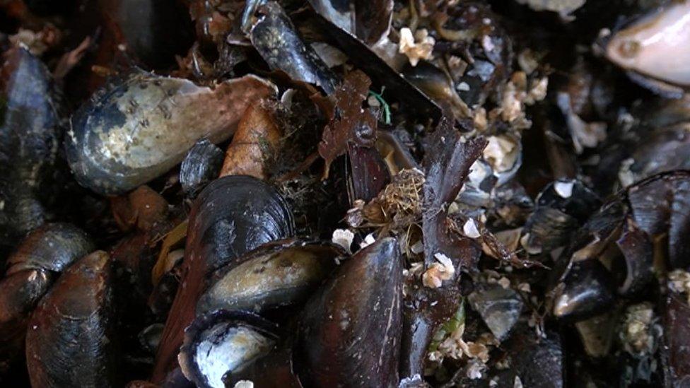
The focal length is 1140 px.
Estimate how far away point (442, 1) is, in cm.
31.2
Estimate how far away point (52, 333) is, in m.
0.26
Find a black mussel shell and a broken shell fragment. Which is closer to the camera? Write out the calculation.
Black mussel shell: at (220, 244), depth: about 26.0 cm
Broken shell fragment: at (152, 125), depth: about 29.6 cm
Comparison: 26.0 < 29.6
Answer: black mussel shell
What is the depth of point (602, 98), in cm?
35.1
